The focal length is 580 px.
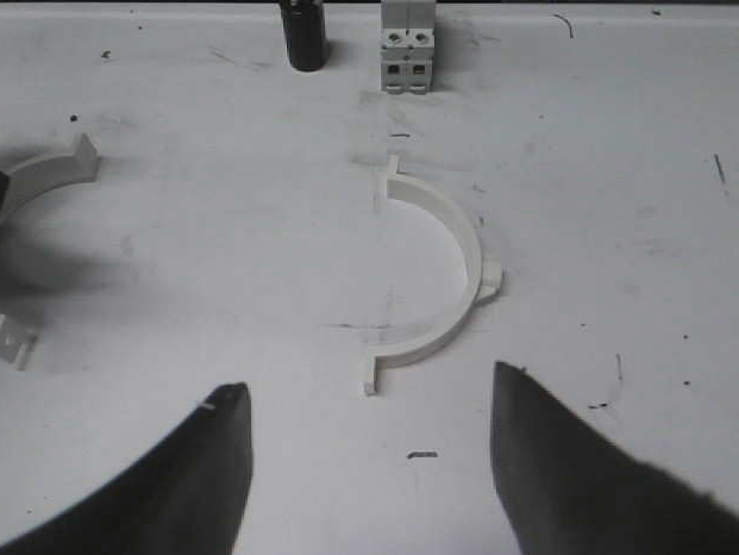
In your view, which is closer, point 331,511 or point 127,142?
point 331,511

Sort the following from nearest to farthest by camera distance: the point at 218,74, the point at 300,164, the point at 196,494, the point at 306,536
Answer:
the point at 196,494
the point at 306,536
the point at 300,164
the point at 218,74

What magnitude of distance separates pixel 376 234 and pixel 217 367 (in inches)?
4.94

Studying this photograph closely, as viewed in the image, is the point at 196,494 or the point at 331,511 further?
the point at 331,511

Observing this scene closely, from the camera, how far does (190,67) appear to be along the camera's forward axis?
1.444 feet

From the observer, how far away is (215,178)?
0.392 meters

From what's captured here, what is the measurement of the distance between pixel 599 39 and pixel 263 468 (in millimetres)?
385

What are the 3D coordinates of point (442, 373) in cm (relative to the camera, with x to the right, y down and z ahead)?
(4.0, 5.3, 32.8)

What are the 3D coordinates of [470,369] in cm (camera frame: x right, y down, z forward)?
(5.6, 5.1, 32.9)

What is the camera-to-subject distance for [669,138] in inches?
15.71

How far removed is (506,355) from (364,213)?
4.92 inches

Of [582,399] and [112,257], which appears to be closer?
[582,399]

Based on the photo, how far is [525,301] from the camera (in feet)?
1.137

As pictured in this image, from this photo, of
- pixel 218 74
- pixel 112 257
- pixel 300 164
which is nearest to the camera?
pixel 112 257

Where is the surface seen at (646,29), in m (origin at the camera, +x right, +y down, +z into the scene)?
(0.211, -0.189, 0.448)

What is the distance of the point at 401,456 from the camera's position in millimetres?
308

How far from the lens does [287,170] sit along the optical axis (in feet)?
1.292

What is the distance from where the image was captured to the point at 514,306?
1.132ft

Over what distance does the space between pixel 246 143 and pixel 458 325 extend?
0.196m

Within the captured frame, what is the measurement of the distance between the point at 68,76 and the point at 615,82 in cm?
40.4

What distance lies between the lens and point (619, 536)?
6.5 centimetres

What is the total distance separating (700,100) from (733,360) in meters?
0.193

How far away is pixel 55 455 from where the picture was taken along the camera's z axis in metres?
0.312
